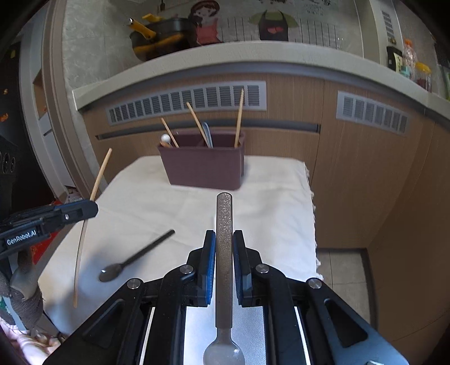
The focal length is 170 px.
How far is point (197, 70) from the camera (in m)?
0.384
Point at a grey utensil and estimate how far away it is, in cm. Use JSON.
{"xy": [111, 271], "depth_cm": 23.0}
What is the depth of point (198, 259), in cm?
9.0
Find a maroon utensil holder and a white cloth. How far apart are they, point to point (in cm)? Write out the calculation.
Maroon utensil holder: pixel (197, 165), depth ≈ 36.0 cm
White cloth: pixel (139, 205), depth ≈ 36.8 cm
Difference across the image ≈ 16.5 cm
Depth difference = 36.8 - 36.0 = 0.8 cm
Distance = sqrt(difference across the image^2 + depth difference^2) = sqrt(16.5^2 + 0.8^2) = 16.5 cm
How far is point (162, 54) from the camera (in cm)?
52.5
